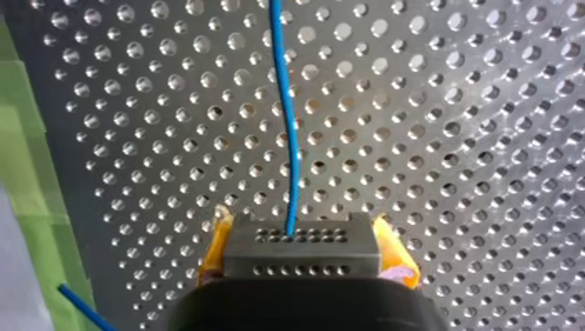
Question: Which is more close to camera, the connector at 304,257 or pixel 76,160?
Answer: Looks like the connector at 304,257.

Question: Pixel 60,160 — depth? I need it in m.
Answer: 0.277 m.

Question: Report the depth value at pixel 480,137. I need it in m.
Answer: I'd say 0.247 m.

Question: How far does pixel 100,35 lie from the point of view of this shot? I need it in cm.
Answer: Estimated at 24.0 cm.

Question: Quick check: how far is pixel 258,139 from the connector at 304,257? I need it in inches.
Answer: 6.6 in or so.

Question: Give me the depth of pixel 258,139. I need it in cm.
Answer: 25.9 cm, roughly.

